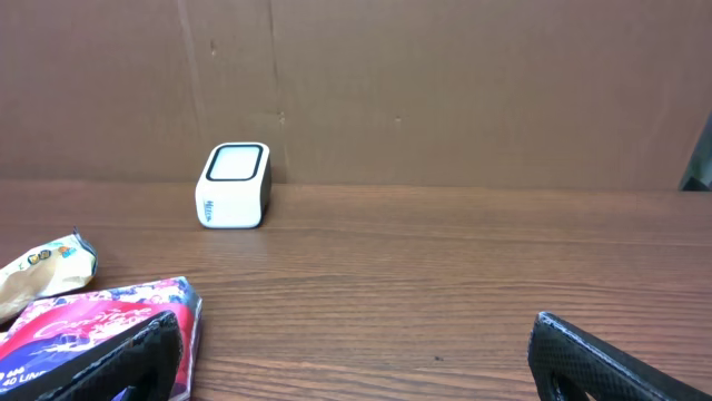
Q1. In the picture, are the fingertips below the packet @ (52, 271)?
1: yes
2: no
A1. 1: yes

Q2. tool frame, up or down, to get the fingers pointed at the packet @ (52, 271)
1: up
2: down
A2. 2: down

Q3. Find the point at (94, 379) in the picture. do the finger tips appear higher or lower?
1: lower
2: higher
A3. 2: higher

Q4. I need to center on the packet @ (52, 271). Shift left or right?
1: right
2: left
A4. 2: left

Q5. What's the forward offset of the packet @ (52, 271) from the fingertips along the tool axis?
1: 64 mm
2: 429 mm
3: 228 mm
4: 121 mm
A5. 3: 228 mm

